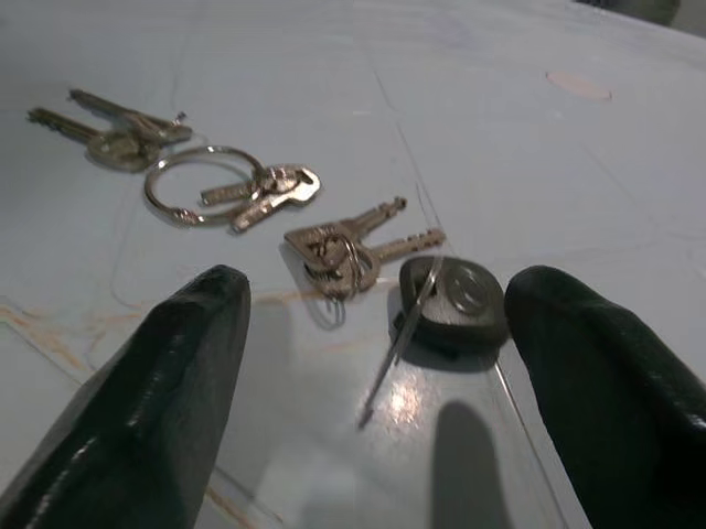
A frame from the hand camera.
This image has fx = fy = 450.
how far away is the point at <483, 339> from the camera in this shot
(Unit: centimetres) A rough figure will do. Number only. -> 12
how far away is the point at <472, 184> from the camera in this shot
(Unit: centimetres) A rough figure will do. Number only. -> 19
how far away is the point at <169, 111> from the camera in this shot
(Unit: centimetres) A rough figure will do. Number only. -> 19
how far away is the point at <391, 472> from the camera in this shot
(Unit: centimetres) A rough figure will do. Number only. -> 10
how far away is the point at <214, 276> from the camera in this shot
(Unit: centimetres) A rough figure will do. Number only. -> 9
